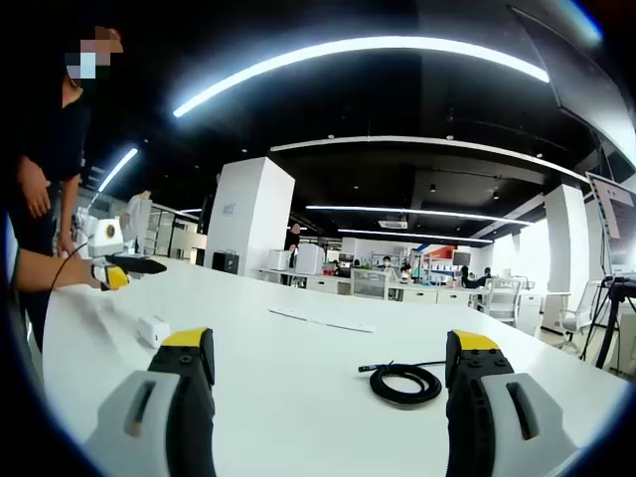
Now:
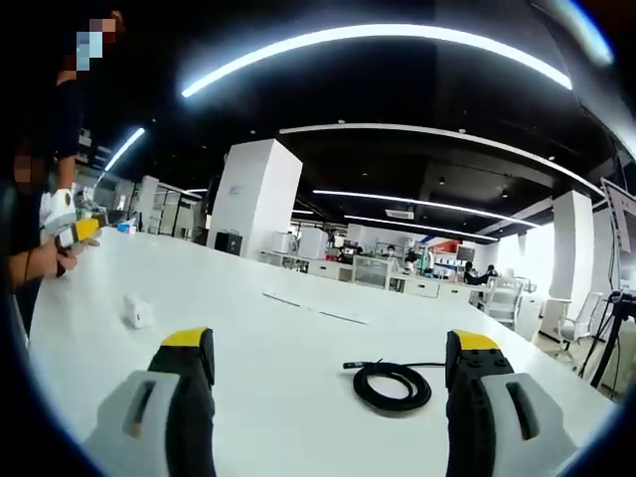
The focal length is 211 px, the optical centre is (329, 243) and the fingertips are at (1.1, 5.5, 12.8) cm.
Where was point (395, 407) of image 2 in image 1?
[409, 401]
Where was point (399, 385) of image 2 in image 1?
[412, 382]
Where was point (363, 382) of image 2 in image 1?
[379, 381]
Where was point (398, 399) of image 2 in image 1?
[412, 394]
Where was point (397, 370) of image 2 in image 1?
[409, 369]
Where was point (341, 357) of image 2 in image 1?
[352, 362]
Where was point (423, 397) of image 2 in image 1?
[434, 390]
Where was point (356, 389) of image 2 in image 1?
[373, 388]
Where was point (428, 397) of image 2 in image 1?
[439, 391]
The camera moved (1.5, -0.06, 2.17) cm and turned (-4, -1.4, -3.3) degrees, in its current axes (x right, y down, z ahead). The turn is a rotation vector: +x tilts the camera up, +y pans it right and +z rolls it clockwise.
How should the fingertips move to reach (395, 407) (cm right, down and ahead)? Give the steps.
Same point in image 1: (409, 401)
Lens distortion: significant, but it mostly cancels in the depth
With the camera's turn undone = (409, 401) rotated by (4, 1.4, 3.3) degrees = (402, 385)
Disparity in y = 385 - 407 = -22 px
Pixels from centre = 385 - 243 = 142 px
Depth = (focal length · move down - pixels from centre · move ahead) / disparity = (211 · (-0.06) - 142 · 2.17) / (-22) = (-12.66 - 308.14) / (-22) = -320.8 / (-22) = 14.6 cm
Right of the camera ≈ 6.1 cm
Down from the camera ≈ 15.5 cm
Offset = (right, down, depth) - fingertips = (6.1, 15.5, 14.6) - (1.1, 5.5, 12.8) = (5.0, 10.0, 1.8) cm
Between the fingers? no
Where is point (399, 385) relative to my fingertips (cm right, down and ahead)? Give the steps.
Same point in image 1: (412, 382)
Lens distortion: too large to triangulate
Depth ≈ 20.7 cm
Right of the camera ≈ 8.7 cm
Down from the camera ≈ 17.6 cm
Offset = (right, down, depth) - fingertips = (8.7, 17.6, 20.7) - (1.1, 5.5, 12.8) = (7.6, 12.1, 7.9) cm
Between the fingers? no
